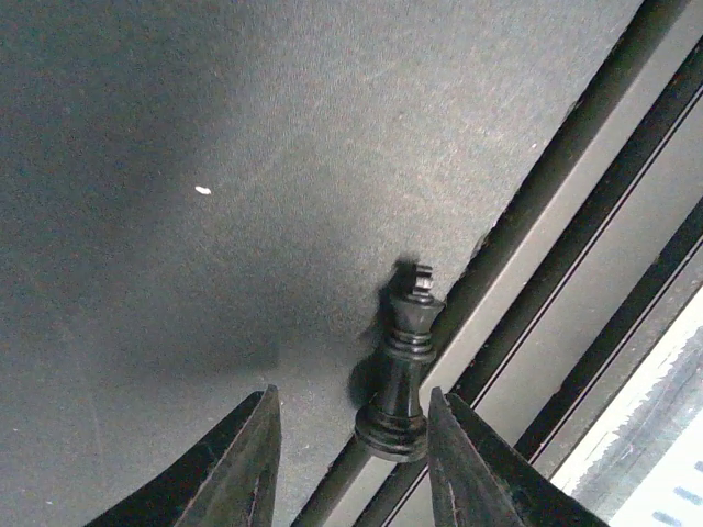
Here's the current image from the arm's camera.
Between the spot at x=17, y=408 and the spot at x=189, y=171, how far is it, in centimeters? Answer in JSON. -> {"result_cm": 7.0}
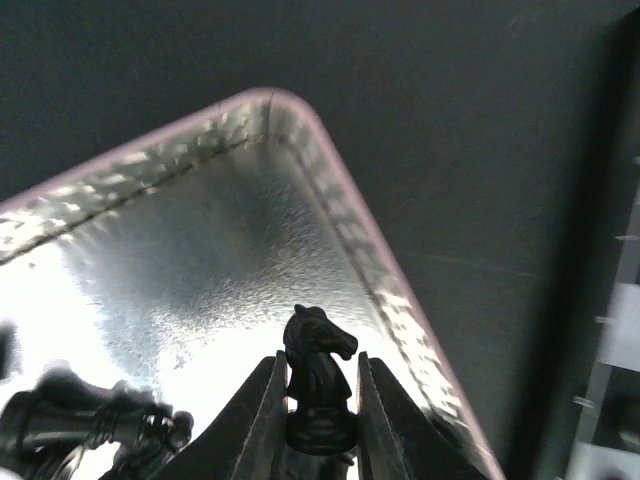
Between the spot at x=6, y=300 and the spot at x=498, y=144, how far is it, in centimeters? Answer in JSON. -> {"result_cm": 18.6}
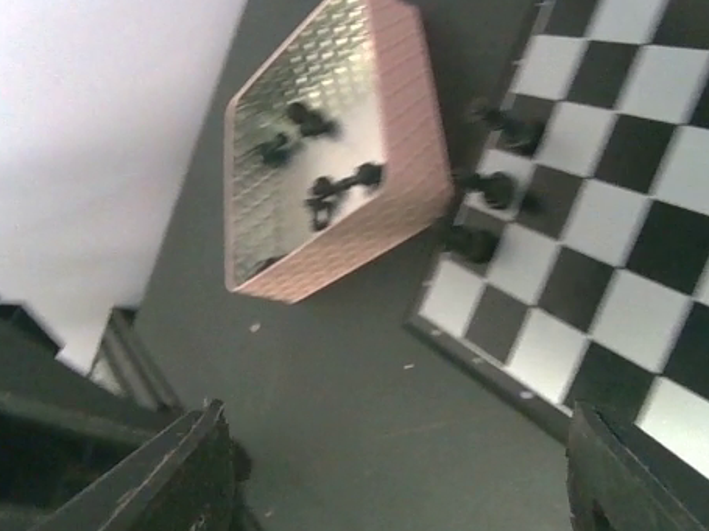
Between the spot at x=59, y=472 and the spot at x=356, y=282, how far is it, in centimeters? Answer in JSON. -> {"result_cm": 23.4}
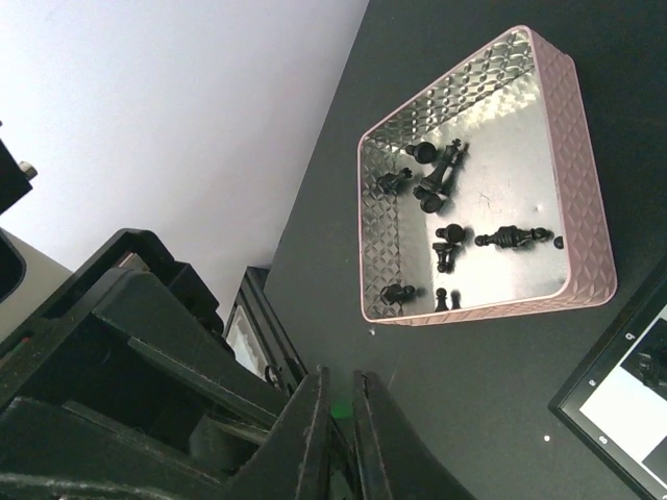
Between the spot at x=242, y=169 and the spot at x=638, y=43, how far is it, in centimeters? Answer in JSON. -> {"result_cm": 48.3}
